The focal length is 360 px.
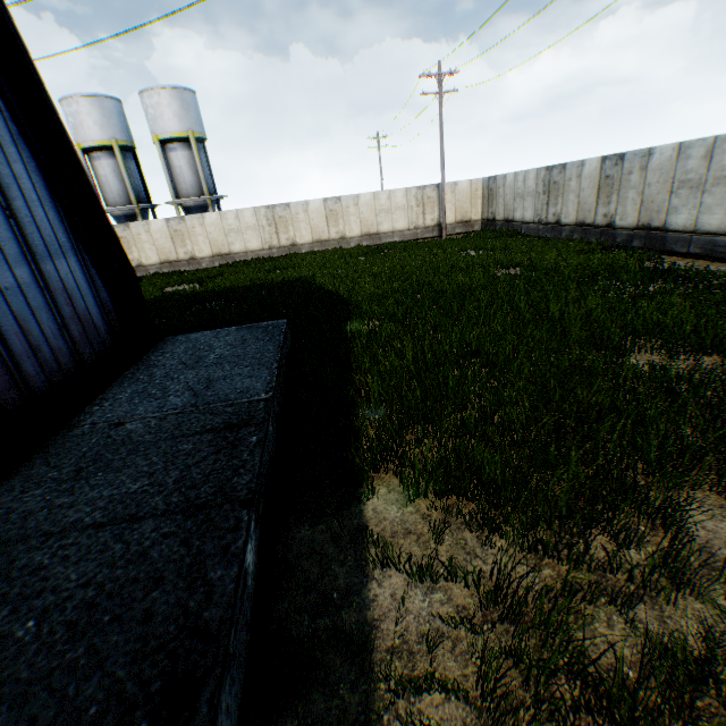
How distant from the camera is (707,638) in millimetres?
2332

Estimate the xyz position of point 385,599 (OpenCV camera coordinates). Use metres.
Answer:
(0.19, 2.07, 3.18)

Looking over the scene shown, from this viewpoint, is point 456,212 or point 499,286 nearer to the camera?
point 499,286

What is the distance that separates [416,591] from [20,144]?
8668 mm

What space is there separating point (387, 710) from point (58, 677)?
2140mm

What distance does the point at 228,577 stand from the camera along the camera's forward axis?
2.80 meters

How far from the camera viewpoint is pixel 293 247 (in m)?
27.0

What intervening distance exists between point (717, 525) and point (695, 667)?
1.83m

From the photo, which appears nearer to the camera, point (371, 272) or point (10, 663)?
point (10, 663)

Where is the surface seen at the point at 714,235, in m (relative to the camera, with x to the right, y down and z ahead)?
(11.58, -4.21, 11.98)

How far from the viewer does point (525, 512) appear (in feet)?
12.2

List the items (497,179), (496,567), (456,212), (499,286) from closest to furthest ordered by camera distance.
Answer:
(496,567) → (499,286) → (497,179) → (456,212)

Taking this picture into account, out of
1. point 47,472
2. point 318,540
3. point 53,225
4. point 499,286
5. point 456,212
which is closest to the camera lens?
point 318,540

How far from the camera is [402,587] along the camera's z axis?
3.27m

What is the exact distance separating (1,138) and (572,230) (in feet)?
68.6

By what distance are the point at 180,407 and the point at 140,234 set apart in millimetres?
25438

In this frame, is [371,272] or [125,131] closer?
[371,272]

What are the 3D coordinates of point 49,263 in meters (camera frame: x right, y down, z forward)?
(-5.28, -1.67, 6.11)

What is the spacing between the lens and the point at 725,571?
3064 millimetres

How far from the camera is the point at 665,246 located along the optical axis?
13680 millimetres

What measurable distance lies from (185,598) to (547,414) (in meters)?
4.76

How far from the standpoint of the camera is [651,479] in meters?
3.87

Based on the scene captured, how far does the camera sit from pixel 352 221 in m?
26.9
